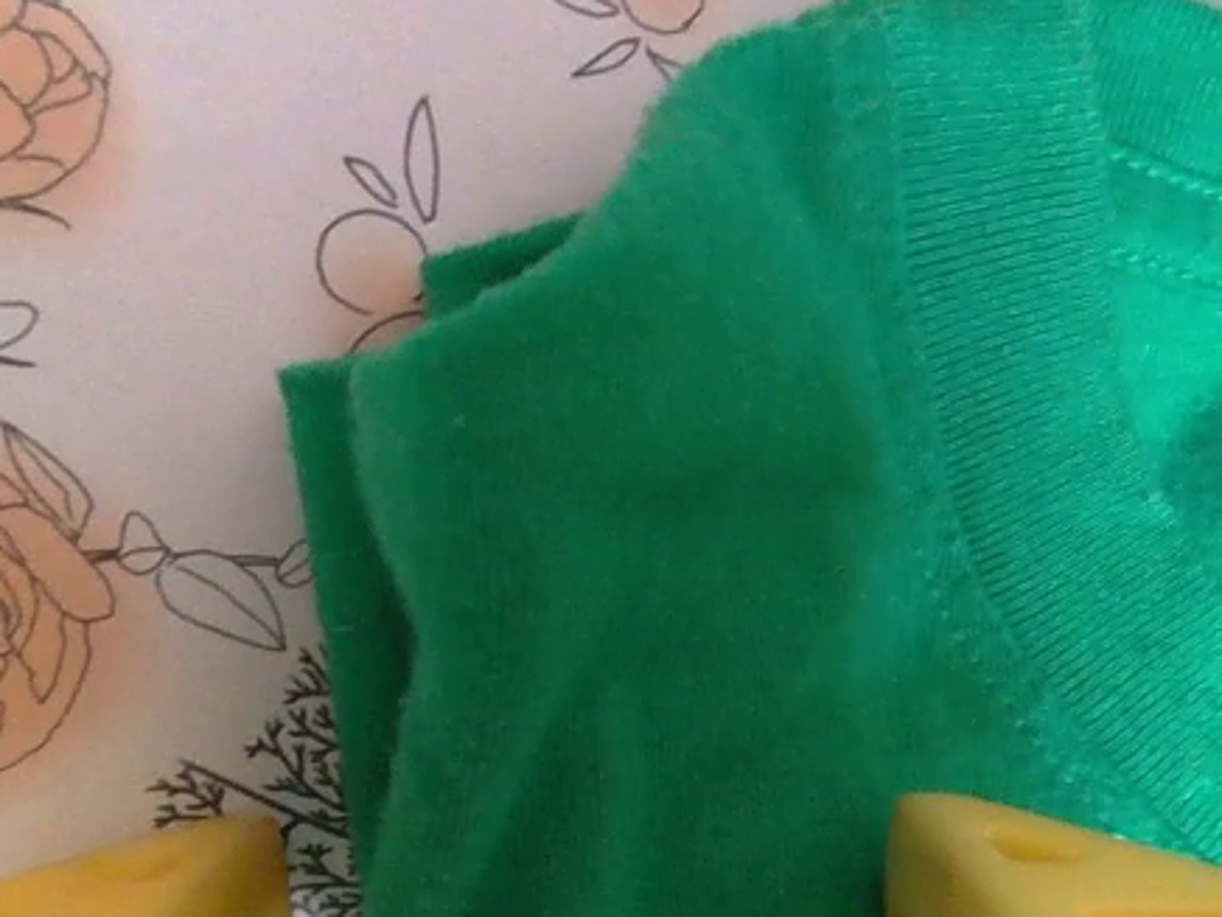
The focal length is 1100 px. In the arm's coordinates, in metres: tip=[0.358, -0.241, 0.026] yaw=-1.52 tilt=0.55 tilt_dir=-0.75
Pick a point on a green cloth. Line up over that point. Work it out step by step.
Green cloth: pixel (962, 424)
Spot straight below the gripper: (585, 847)
Offset right in the picture ≈ 0.035 m
Offset up in the picture ≈ 0.035 m
Picture right, in the arm's axes = (cos(yaw), sin(yaw)) = (cos(-1.52), sin(-1.52)) = (0.051, -0.999)
Picture up, in the arm's axes = (-sin(yaw), cos(yaw)) = (0.999, 0.051)
Move = offset right × picture right + offset up × picture up = 0.035 × (0.051, -0.999) + 0.035 × (0.999, 0.051) = (0.037, -0.033) m
New position = tip + move = (0.358, -0.241) + (0.037, -0.033) = (0.395, -0.274) m
Length of the move = √(0.037² + (-0.033)²) = 0.050 m
Lined up already (within 0.02 m)? 0.050 ≥ 0.02, so no
